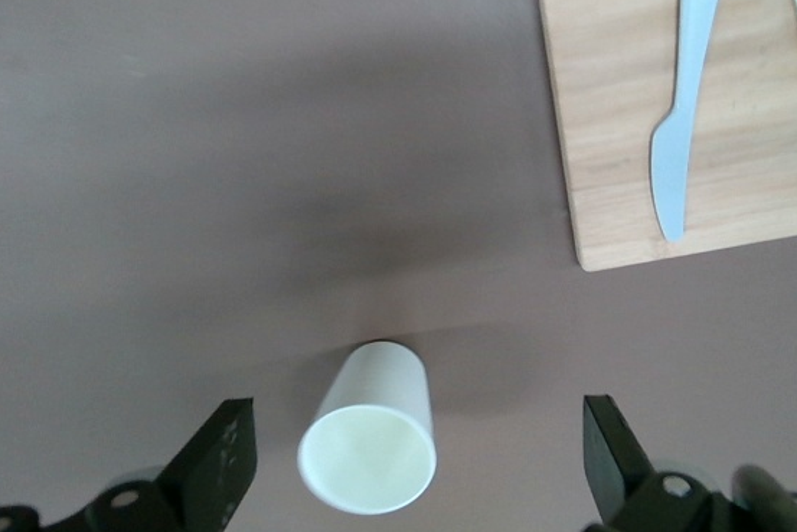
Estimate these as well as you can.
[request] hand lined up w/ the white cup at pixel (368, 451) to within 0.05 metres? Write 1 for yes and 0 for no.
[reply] 0
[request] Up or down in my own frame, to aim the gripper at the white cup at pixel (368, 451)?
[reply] It's down in the gripper's frame.
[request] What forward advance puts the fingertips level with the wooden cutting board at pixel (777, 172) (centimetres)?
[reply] Estimated 17.2 centimetres.
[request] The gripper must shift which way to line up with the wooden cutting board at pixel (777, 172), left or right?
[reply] My answer: right.
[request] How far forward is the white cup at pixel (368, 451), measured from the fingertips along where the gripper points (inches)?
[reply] 7.0 inches from the fingertips.
